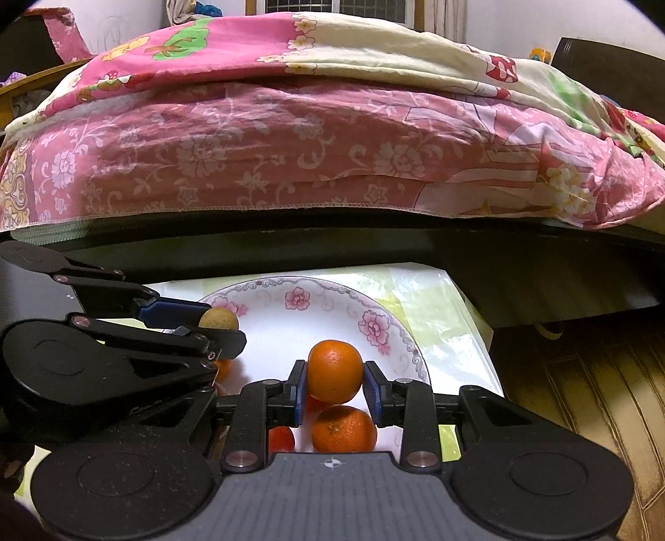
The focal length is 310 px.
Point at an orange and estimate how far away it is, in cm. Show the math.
Pixel: (336, 363)
Opposite edges: (333, 403), (336, 340)
Apparent size = √((336 - 333)² + (403 - 340)²) = 63 px
True size ≈ 2.9 cm
Distance from the camera = focal length · true size / apparent size = 310 · 2.9 / 63 = 14.3 cm
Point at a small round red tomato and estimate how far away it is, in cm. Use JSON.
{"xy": [280, 436], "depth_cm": 14.9}
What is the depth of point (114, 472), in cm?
4.1
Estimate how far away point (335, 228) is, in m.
0.257
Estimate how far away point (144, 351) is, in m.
0.104
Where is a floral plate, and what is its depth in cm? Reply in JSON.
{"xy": [285, 314], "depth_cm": 23.0}
